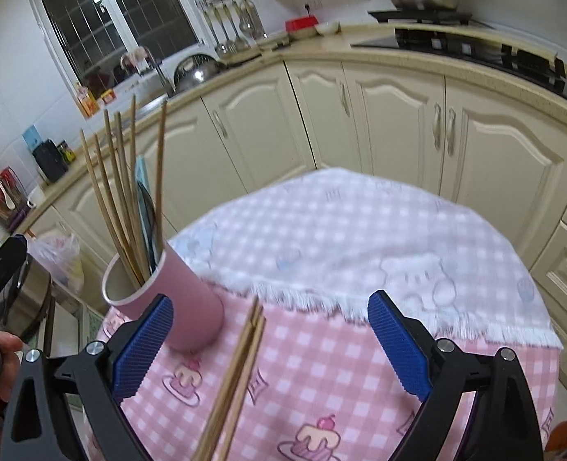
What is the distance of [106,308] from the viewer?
1.20 meters

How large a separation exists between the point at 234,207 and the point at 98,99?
1550 millimetres

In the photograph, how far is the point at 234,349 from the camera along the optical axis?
22.9 centimetres

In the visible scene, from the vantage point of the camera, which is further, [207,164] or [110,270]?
[207,164]

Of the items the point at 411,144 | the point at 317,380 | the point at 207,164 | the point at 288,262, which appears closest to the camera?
the point at 317,380

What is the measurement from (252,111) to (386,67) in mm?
684

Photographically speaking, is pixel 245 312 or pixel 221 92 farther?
pixel 221 92

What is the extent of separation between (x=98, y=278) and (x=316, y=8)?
2.15 meters

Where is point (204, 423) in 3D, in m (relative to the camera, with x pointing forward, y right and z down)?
(0.181, -0.072, 0.186)

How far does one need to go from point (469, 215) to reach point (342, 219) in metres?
0.16

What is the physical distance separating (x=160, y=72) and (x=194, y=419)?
152.5 cm

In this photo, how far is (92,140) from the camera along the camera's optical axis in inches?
46.78

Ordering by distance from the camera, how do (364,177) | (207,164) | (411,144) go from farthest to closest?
(207,164), (411,144), (364,177)

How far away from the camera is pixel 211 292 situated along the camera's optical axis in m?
0.26

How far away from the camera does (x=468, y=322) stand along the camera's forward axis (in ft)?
0.57

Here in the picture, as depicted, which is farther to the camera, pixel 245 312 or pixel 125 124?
pixel 125 124

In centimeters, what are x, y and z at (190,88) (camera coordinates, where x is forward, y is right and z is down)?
(97.9, -42.4, -65.1)

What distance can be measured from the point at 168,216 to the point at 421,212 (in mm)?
1162

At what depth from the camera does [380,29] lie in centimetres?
96.5

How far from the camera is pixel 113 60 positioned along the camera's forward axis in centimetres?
104.9

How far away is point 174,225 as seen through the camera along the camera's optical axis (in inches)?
47.82

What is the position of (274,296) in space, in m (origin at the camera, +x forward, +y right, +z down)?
(0.259, -0.009, 0.069)

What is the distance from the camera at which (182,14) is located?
109.8cm
